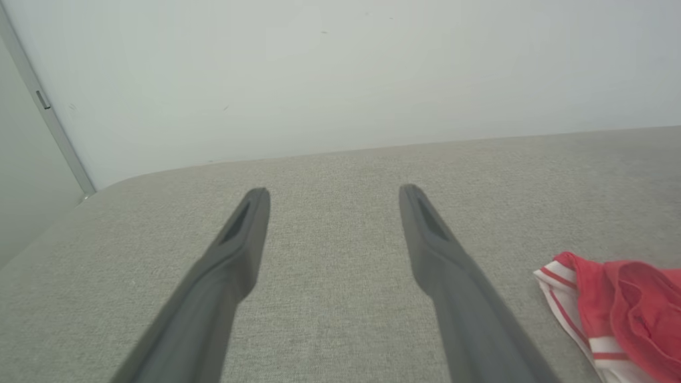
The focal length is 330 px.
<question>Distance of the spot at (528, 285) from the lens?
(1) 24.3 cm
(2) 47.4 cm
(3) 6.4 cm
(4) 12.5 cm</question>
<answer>1</answer>
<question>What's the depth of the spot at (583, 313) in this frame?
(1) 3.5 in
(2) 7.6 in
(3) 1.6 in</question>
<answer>2</answer>
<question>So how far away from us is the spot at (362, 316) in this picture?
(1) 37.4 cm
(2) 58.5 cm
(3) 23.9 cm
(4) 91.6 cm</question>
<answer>3</answer>
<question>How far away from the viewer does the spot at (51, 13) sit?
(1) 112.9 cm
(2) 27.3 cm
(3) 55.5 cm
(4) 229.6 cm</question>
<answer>3</answer>
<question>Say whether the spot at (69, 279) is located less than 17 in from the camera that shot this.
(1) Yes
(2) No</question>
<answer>1</answer>
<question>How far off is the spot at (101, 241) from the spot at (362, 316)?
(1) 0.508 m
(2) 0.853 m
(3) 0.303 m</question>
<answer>3</answer>
